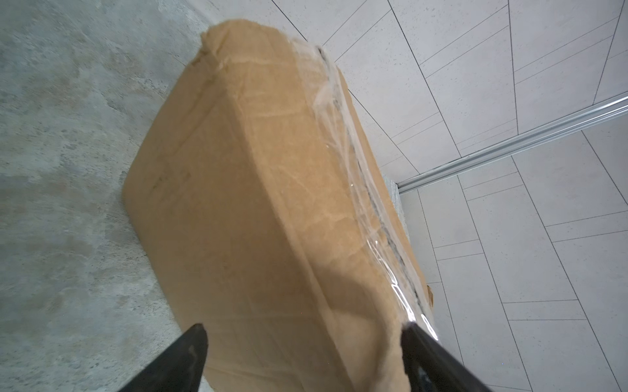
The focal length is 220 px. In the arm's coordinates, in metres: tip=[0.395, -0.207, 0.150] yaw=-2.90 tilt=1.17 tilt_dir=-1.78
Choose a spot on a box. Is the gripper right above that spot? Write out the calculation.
Box: pixel (265, 219)
Spot straight below the gripper: (301, 335)
Gap right in the picture ≈ -0.032 m
Gap up in the picture ≈ 0.037 m
Picture right, in the arm's axes = (cos(yaw), sin(yaw)) = (cos(-2.90), sin(-2.90)) = (-0.971, -0.239)
Picture up, in the arm's axes = (-sin(yaw), cos(yaw)) = (0.239, -0.971)
Move = gap right × picture right + gap up × picture up = -0.032 × (-0.971, -0.239) + 0.037 × (0.239, -0.971) = (0.040, -0.028) m
Target = tip + move = (0.395, -0.207) + (0.040, -0.028) = (0.435, -0.235) m
Length of the move = √(0.040² + (-0.028)²) = 0.049 m
Lined up (within 0.02 m)? 0.049 ≥ 0.02, so no
